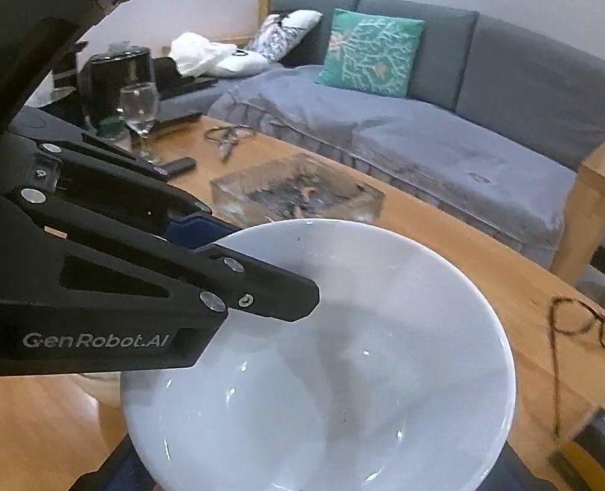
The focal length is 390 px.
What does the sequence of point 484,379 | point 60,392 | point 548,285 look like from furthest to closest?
point 548,285 > point 60,392 > point 484,379

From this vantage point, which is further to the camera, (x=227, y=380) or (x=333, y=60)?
(x=333, y=60)

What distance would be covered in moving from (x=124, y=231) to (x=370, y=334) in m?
0.103

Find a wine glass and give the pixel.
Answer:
[140,109]

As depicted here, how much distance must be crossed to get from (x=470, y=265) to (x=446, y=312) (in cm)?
32.7

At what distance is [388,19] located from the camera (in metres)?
1.445

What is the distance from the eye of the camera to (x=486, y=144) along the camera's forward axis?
1.204 m

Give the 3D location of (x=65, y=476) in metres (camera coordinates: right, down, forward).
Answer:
(-0.170, 0.150, 0.201)

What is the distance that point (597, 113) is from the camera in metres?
1.037

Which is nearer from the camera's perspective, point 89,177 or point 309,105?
point 89,177

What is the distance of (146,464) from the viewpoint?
83 mm

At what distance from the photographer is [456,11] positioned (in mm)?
1314

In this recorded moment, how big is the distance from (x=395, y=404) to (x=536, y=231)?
32.58 inches

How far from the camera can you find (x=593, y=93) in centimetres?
102.2

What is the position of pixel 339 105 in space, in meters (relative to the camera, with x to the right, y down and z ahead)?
(0.126, -0.504, 1.326)

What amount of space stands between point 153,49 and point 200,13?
0.333 meters

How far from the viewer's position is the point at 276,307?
137mm

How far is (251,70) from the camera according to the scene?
5.401ft
